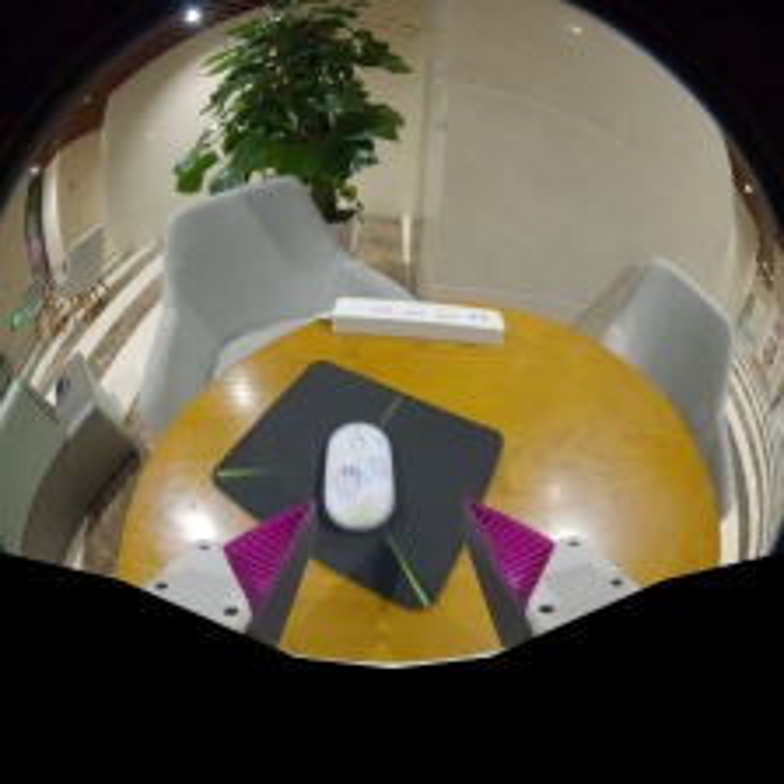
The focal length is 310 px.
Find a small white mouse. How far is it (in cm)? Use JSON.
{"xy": [358, 470], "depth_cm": 25.5}
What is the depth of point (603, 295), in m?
0.84
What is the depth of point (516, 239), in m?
0.74
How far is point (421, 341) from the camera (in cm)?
41.1
